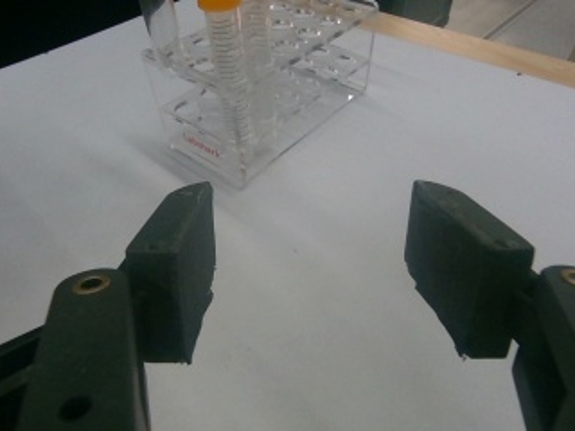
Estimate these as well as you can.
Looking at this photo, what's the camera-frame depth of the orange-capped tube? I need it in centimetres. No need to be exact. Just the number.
21
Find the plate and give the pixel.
No plate in this image.
